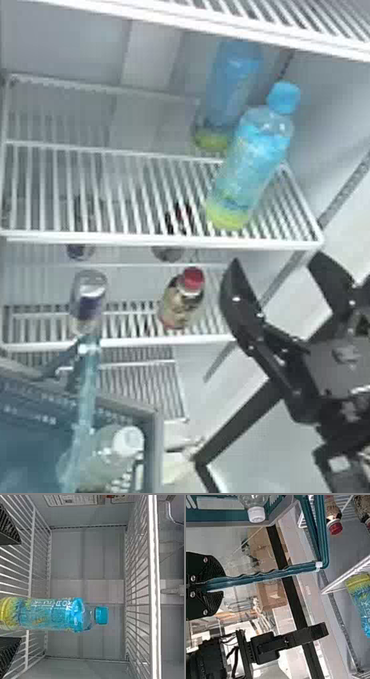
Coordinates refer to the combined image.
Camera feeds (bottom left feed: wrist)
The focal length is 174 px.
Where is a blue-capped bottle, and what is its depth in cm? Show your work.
Location: (46, 614)
Endpoints: (51, 629), (51, 599)
Span in the image = 629 - 599 = 30 px
True span ≈ 5.5 cm
Distance from the camera = focal length * true span / span in the image = 174 * 5.5 / 30 = 31.9 cm
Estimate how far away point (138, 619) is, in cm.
40.1
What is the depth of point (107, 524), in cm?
61.0
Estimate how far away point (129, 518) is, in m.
0.56
